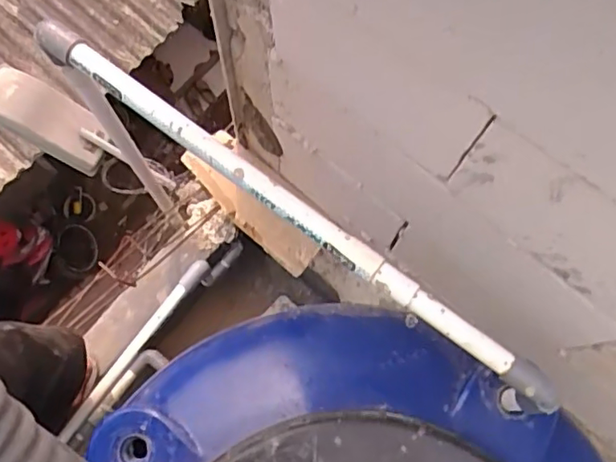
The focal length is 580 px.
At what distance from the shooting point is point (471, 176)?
0.667 meters

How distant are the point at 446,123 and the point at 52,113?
3.335 ft

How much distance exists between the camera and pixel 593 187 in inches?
20.84

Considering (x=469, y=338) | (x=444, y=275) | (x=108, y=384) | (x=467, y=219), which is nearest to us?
(x=469, y=338)

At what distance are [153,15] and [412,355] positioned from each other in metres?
2.153

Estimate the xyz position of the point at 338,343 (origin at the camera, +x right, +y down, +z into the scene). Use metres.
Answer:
(0.034, 0.124, 0.643)

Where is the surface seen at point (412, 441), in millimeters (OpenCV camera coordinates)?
(97, 197, 548)

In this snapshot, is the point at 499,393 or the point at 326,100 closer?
the point at 499,393

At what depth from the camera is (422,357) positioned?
2.091ft

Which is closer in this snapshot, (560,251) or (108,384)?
(560,251)

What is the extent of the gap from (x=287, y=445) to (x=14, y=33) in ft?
7.478

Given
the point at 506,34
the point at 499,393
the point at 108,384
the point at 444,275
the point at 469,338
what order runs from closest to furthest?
the point at 506,34 → the point at 469,338 → the point at 499,393 → the point at 444,275 → the point at 108,384

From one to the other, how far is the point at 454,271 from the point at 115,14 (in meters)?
1.944

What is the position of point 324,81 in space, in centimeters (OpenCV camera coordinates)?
(2.1, -19.7, 75.5)

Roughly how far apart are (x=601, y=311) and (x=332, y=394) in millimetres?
355

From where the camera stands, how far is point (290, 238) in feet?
3.665

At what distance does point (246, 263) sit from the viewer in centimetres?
148.6

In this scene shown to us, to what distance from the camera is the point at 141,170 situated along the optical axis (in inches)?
39.96

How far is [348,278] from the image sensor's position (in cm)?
132.5

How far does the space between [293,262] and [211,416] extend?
0.552 m

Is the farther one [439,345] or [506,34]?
[439,345]

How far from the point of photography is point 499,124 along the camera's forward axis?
0.555 meters

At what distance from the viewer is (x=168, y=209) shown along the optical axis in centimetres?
120.5
